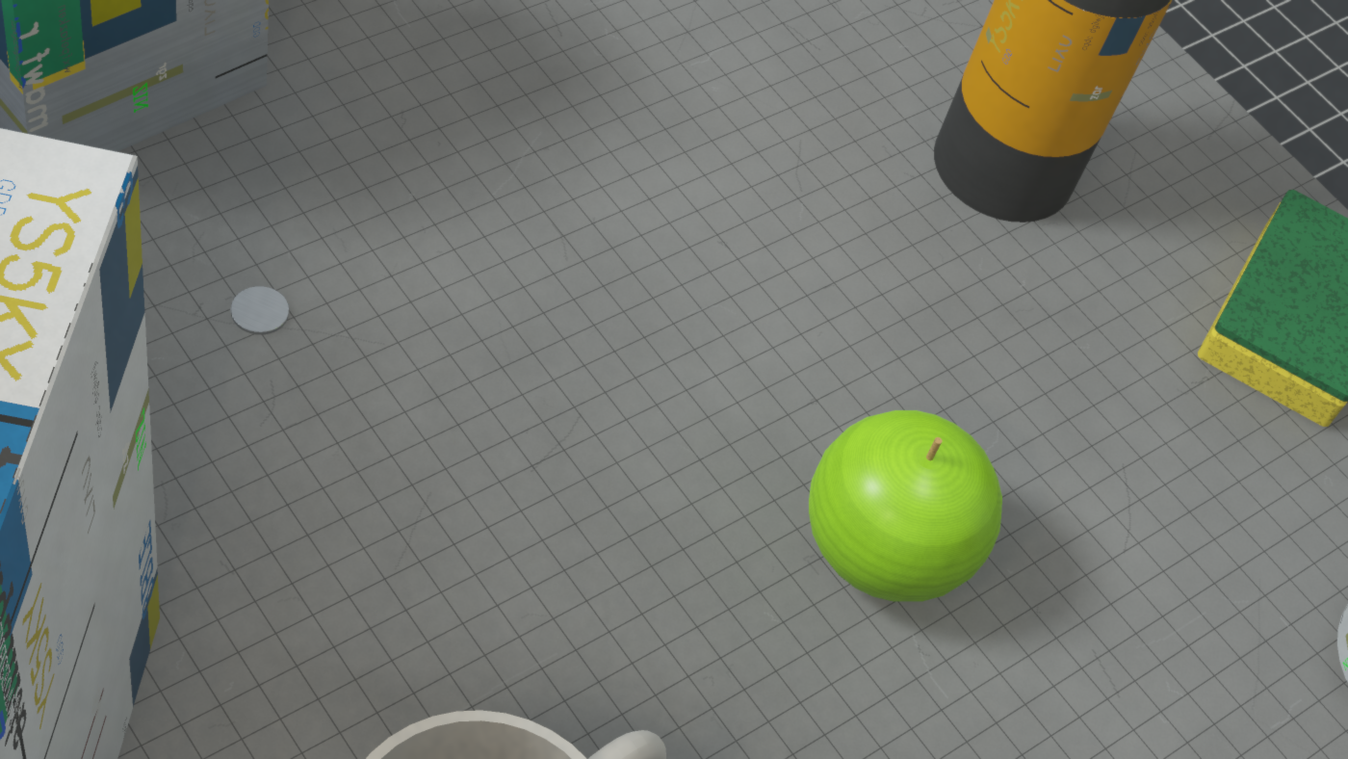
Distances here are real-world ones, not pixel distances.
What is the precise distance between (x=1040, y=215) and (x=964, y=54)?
3.65 inches

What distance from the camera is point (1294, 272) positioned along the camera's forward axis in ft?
2.620

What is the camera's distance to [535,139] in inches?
31.51

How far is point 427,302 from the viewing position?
0.744 m

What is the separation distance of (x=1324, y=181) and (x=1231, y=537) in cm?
145.9

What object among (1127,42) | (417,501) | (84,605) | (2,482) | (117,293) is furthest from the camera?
(1127,42)

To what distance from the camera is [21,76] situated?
0.694m

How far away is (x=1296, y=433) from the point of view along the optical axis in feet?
2.567

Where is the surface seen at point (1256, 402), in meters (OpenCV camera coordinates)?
(0.226, 0.009, 0.788)

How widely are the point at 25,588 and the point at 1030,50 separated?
1.459 feet

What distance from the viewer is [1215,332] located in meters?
0.782

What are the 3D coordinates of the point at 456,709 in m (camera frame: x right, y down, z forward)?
(-0.070, 0.106, 0.652)

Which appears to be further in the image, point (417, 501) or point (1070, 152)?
point (1070, 152)

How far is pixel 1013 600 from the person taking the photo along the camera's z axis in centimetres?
71.5

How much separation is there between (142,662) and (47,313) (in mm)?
219

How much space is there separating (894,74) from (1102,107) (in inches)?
4.45

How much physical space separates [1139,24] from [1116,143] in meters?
0.127

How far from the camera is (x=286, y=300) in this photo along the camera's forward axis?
2.399 ft

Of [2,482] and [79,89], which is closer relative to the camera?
[2,482]

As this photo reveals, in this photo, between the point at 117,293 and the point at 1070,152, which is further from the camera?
the point at 1070,152

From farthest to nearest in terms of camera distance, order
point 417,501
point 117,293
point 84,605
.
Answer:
point 417,501 → point 84,605 → point 117,293

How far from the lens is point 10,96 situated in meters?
0.713

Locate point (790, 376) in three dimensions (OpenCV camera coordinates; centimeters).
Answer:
(4.3, -0.1, 75.5)
